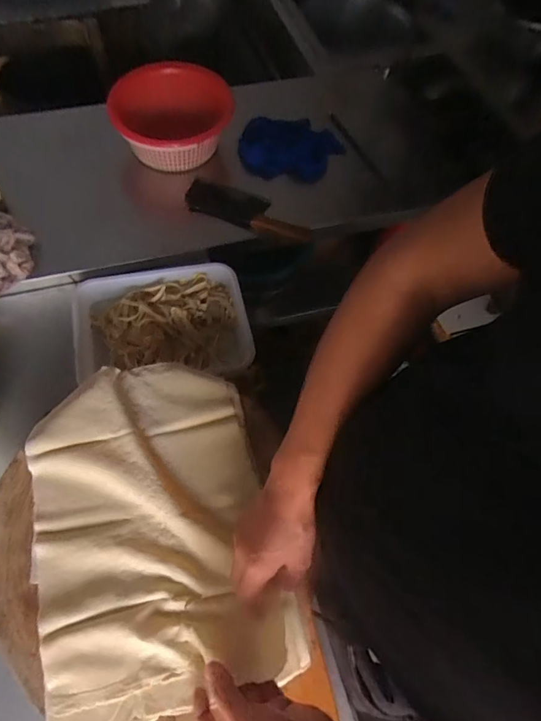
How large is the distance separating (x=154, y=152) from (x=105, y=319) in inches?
13.13

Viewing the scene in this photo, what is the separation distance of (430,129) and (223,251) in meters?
0.540

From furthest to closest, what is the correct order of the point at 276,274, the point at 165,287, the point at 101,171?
1. the point at 276,274
2. the point at 101,171
3. the point at 165,287

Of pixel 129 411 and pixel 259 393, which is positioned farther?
pixel 259 393

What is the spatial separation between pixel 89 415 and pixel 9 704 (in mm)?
358

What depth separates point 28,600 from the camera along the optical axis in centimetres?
45.0

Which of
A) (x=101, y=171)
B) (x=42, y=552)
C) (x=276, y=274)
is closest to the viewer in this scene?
(x=42, y=552)

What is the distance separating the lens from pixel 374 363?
40.0 centimetres

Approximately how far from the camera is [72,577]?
1.502 feet

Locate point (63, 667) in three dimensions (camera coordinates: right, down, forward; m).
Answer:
(-0.220, 0.326, 0.419)

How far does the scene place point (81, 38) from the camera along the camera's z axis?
109.6 centimetres

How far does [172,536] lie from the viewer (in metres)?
0.500

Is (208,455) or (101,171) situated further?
(101,171)

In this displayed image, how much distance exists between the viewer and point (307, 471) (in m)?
0.431

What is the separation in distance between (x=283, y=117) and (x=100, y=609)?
95.3 centimetres

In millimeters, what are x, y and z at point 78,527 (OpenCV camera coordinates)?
(-234, 203, 486)

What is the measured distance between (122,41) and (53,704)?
1.456 metres

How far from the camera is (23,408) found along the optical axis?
60.4cm

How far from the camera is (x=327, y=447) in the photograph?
0.427m

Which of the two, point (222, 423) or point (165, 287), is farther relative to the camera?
point (165, 287)

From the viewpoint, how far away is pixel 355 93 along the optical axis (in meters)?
0.981

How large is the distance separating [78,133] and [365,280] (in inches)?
27.34

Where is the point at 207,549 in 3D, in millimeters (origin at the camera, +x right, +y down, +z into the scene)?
(-78, 228, 498)
